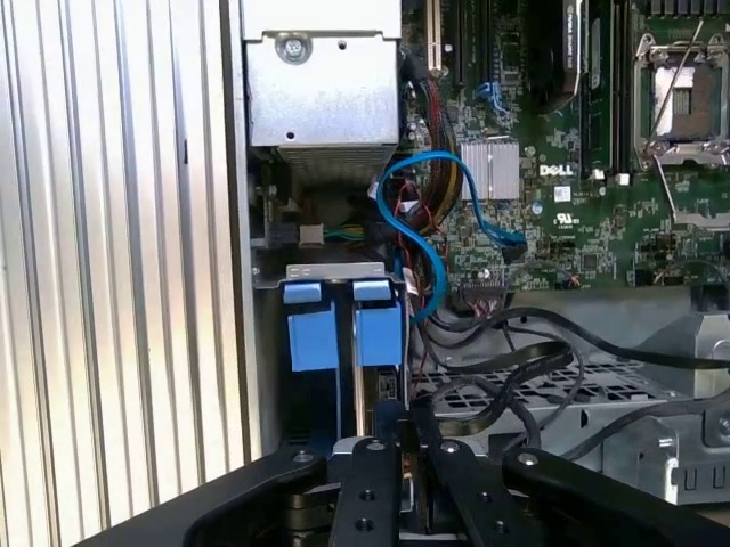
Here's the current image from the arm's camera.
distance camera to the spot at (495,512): 8.1 cm
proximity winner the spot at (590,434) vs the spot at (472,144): The spot at (590,434)
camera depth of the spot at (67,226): 33.8 cm
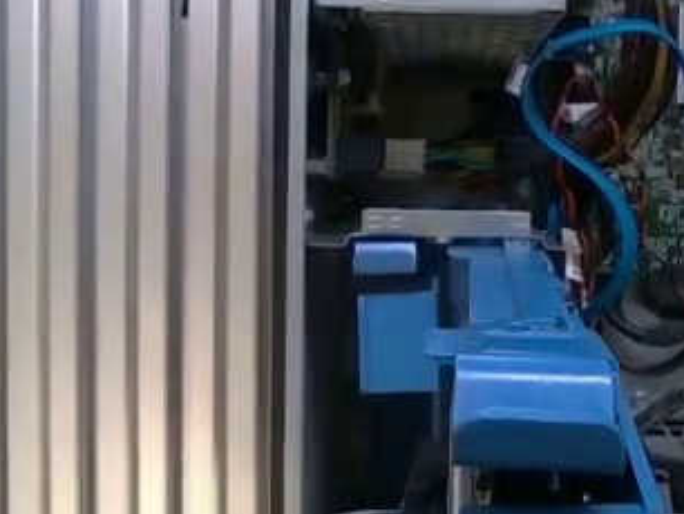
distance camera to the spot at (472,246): 22.9 cm
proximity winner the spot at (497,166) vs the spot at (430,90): The spot at (497,166)
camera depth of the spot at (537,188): 30.5 cm
